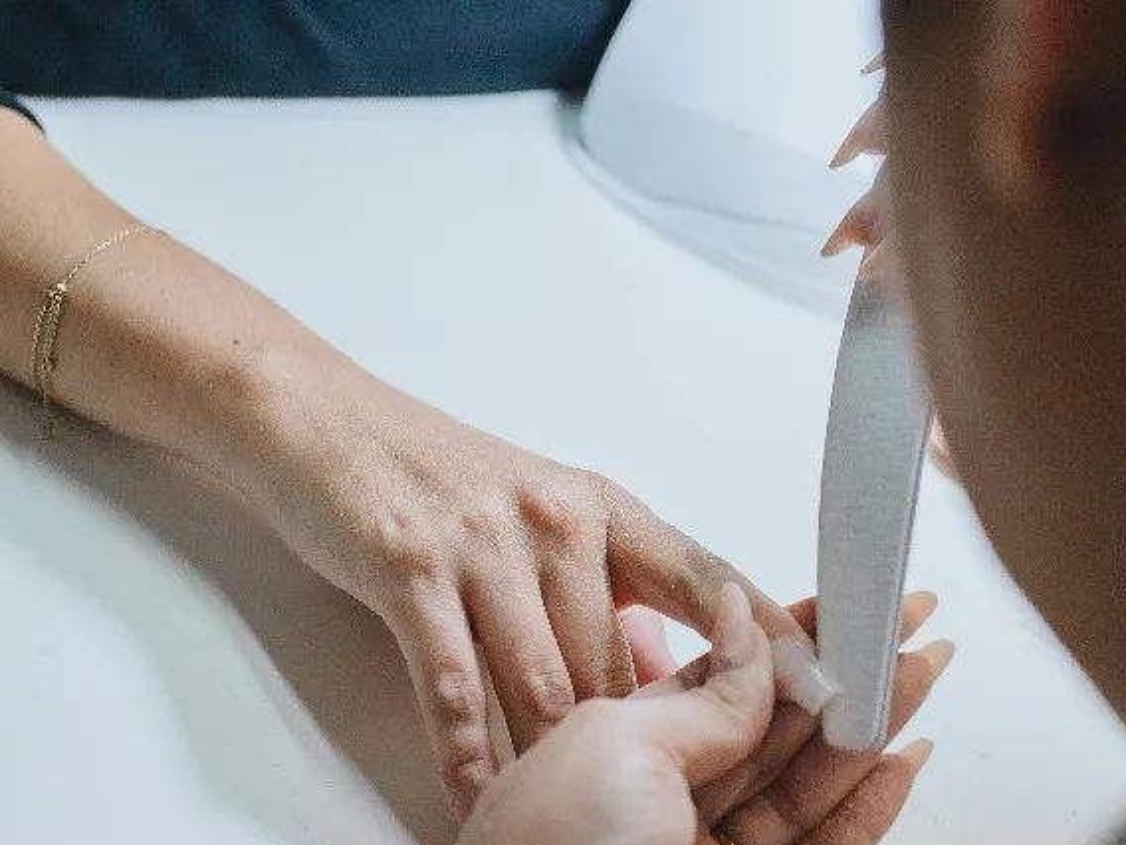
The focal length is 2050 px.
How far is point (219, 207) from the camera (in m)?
0.758
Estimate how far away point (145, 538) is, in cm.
60.6
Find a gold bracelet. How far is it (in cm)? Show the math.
Pixel: (56, 316)
Edges: (46, 435), (115, 233)
Apparent size = √((115 − 46)² + (435 − 233)²) = 213 px
Real size ≈ 6.6 cm
Distance from the camera = focal length × real size / apparent size = 2050 × 6.6 / 213 = 63.5 cm
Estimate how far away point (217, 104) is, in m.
0.830
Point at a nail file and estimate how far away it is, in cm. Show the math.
Pixel: (869, 512)
Edges: (853, 746), (881, 286)
Apparent size = √((881 − 853)² + (746 − 286)²) = 461 px
Real size ≈ 12.3 cm
Distance from the camera = focal length × real size / apparent size = 2050 × 12.3 / 461 = 54.7 cm
